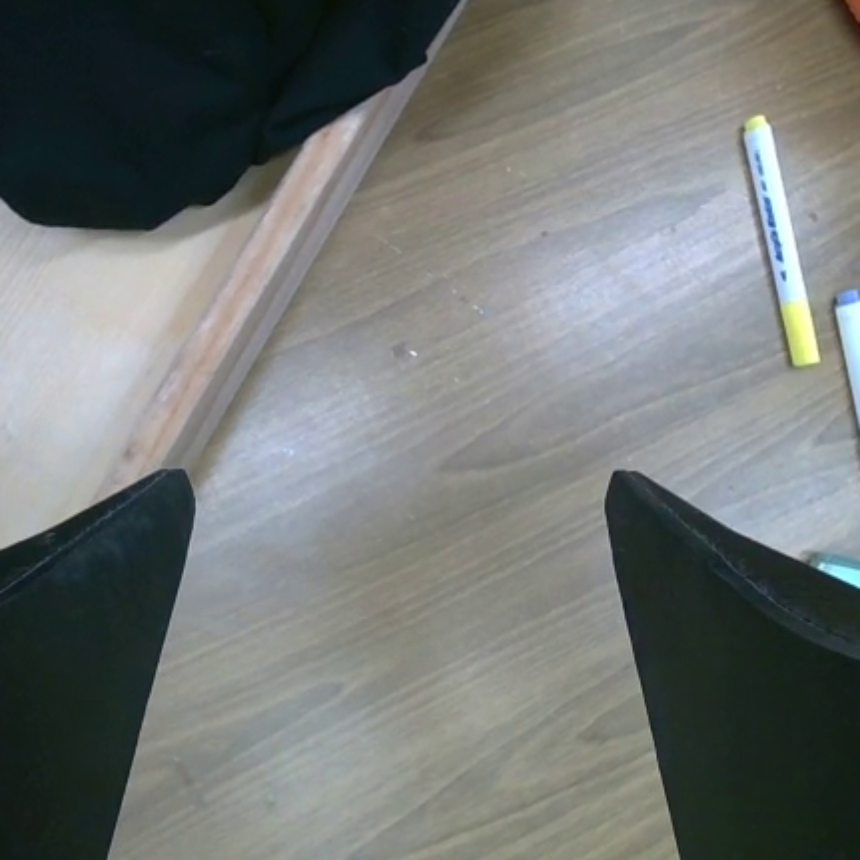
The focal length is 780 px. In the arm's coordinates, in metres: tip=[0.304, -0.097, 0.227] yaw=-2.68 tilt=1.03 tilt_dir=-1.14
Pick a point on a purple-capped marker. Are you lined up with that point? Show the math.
Purple-capped marker: at (853, 312)
Spot straight below the gripper: (394, 501)
Error right in the picture ≈ 0.215 m
Error up in the picture ≈ 0.087 m
Picture right, in the arm's axes = (cos(yaw), sin(yaw)) = (cos(-2.68), sin(-2.68)) = (-0.895, -0.445)
Picture up, in the arm's axes = (-sin(yaw), cos(yaw)) = (0.445, -0.895)
Move = error right × picture right + error up × picture up = 0.215 × (-0.895, -0.445) + 0.087 × (0.445, -0.895) = (-0.154, -0.174) m
New position = tip + move = (0.304, -0.097) + (-0.154, -0.174) = (0.150, -0.271) m
Length of the move = √((-0.154)² + (-0.174)²) = 0.232 m
Lined up (within 0.02 m)? 0.232 ≥ 0.02, so no
